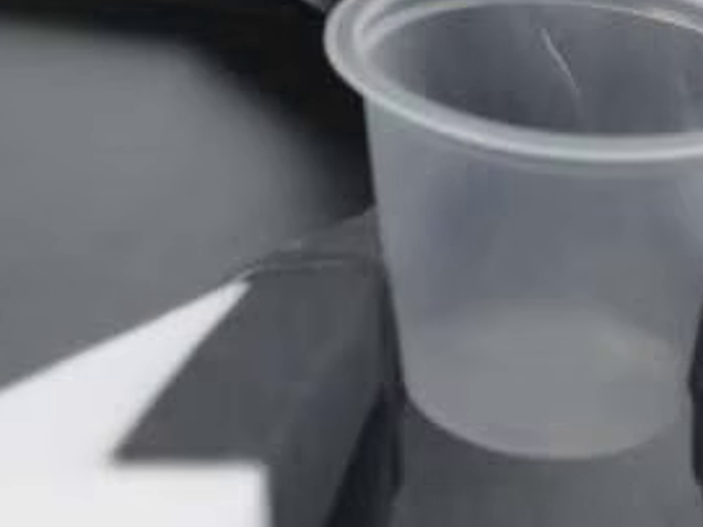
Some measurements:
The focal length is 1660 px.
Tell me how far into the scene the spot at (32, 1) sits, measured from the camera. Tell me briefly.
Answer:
Relative to the camera, the spot at (32, 1) sits at a depth of 587 millimeters.
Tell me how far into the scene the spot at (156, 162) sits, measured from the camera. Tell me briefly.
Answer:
Relative to the camera, the spot at (156, 162) sits at a depth of 499 millimeters.
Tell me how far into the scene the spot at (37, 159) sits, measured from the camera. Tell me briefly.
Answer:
Relative to the camera, the spot at (37, 159) sits at a depth of 495 millimeters.
